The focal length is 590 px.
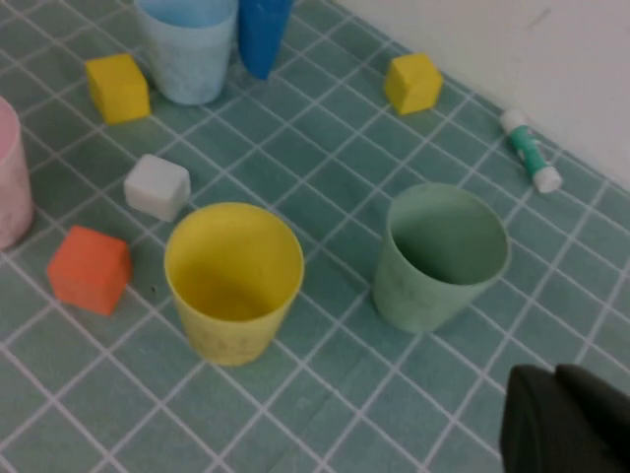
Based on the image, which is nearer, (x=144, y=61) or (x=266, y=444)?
(x=266, y=444)

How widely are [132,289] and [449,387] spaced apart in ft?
0.743

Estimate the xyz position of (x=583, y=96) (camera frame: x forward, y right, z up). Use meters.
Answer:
(0.503, 0.231, 0.125)

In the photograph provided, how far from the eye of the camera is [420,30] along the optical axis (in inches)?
22.66

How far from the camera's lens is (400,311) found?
15.58 inches

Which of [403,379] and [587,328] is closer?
[403,379]

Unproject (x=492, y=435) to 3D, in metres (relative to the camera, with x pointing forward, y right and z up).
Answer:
(0.386, 0.119, -0.122)

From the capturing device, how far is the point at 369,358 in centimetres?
40.3

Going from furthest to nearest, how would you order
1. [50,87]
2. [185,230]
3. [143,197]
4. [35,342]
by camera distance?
[50,87]
[143,197]
[35,342]
[185,230]

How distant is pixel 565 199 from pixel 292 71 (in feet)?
0.890

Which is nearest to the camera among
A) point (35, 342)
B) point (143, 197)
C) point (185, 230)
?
point (185, 230)

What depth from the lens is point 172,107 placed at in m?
0.511

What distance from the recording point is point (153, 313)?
0.407 m

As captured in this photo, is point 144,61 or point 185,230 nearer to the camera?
point 185,230

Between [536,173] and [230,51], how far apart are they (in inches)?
11.17

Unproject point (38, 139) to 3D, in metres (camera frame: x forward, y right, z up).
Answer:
(0.468, -0.209, 0.083)

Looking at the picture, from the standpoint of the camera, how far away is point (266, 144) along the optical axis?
50.8 cm

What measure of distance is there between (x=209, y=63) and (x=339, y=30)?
18.1cm

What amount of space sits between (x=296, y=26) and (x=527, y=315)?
1.175ft

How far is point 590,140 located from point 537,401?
49.0 cm

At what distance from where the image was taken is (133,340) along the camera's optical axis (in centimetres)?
39.4

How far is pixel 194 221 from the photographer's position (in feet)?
1.137

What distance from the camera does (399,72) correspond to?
0.536 metres
